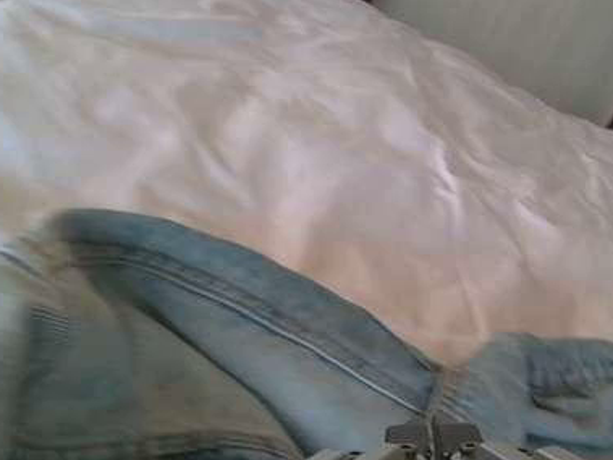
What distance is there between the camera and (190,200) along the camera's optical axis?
0.468 metres

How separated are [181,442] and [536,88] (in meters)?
3.613

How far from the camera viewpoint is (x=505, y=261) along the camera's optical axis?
0.584 metres

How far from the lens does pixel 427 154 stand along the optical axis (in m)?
0.723

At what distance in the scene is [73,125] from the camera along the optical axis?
47.1 cm

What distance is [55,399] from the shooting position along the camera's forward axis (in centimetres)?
20.5

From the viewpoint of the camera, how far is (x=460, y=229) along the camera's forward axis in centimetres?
59.8

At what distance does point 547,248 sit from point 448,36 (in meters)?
2.955

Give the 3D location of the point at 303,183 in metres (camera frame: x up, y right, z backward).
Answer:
(0.038, -0.001, -0.548)

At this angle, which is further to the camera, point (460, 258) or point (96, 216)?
point (460, 258)

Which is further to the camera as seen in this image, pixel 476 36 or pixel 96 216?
pixel 476 36

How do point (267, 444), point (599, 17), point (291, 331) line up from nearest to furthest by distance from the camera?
point (267, 444), point (291, 331), point (599, 17)

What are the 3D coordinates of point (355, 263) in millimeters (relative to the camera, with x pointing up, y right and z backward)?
(-26, 38, -485)

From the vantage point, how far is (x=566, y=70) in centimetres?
344.0

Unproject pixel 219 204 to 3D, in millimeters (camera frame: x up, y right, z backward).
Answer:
(17, -62, -481)

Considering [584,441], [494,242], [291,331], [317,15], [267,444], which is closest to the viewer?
[267,444]

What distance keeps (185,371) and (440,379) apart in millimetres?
144

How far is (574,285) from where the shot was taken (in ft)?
1.982

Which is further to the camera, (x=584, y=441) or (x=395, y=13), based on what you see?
(x=395, y=13)

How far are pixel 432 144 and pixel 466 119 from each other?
266mm

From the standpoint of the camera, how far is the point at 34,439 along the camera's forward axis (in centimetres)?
20.0

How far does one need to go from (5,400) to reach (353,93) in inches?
27.34
